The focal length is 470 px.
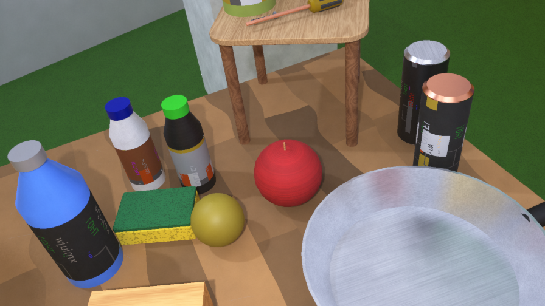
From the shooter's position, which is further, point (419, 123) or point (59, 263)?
point (419, 123)

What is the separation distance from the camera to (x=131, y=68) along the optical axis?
2400mm

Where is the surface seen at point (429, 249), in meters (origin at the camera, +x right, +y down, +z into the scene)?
(0.170, 0.104, 0.502)

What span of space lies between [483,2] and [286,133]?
2.279 meters

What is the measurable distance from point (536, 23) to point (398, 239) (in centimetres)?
223.4

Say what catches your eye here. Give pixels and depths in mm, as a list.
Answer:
- can (443, 121): 502 mm
- ball (217, 220): 502 mm
- sponge (156, 215): 546 mm

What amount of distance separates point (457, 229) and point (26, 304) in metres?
0.483

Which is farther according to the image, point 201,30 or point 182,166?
point 201,30

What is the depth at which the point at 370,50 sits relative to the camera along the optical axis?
2.269 metres

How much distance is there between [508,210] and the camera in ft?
1.604

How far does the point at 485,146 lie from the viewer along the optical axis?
1.690 metres

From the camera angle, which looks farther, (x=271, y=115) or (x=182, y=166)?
(x=271, y=115)

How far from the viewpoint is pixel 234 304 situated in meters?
0.484

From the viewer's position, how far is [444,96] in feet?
1.594

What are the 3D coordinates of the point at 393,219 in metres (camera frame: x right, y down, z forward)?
(0.140, 0.077, 0.537)

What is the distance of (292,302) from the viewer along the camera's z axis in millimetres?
478

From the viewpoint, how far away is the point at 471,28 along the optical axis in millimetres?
2318

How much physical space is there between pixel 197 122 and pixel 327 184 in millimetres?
181
